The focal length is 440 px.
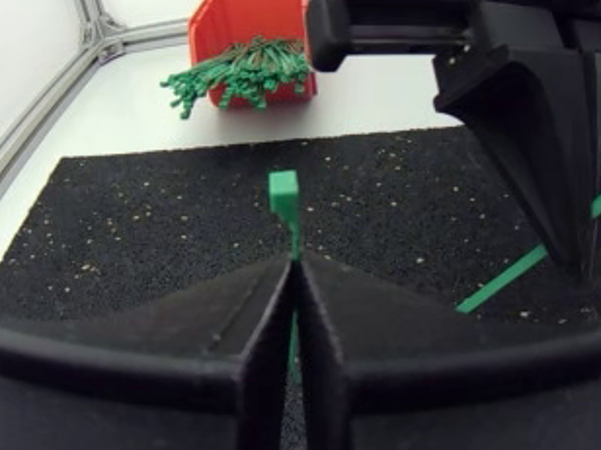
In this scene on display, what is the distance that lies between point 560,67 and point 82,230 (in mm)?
419

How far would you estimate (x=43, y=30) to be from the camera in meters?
0.603

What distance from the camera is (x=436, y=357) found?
4.2 cm

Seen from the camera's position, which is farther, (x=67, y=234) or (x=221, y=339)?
(x=67, y=234)

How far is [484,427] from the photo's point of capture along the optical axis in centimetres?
3.7

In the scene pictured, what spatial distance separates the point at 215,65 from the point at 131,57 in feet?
1.219

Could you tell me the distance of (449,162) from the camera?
408mm

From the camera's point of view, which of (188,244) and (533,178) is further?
(188,244)

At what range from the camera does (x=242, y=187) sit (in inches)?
16.61

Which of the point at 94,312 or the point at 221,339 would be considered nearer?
the point at 221,339

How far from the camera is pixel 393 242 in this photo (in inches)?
13.86

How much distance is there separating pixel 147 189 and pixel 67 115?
0.296 meters

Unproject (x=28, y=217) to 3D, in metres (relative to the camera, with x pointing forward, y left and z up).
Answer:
(0.424, 0.299, -0.004)

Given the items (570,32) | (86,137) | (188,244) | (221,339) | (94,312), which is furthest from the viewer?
(86,137)

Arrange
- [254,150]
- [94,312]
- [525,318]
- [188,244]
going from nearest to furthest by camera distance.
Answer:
[525,318], [94,312], [188,244], [254,150]

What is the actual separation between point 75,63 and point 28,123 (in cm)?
19.4

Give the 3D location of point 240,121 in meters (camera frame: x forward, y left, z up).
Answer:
(0.527, 0.073, 0.126)

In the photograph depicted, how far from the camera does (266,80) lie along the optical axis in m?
0.402

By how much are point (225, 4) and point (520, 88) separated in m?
0.592

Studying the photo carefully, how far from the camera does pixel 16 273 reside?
0.367 metres

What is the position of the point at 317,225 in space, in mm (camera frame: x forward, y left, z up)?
(377, -14, 0)

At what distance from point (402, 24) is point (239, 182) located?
32.2cm

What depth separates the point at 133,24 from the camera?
0.752 meters
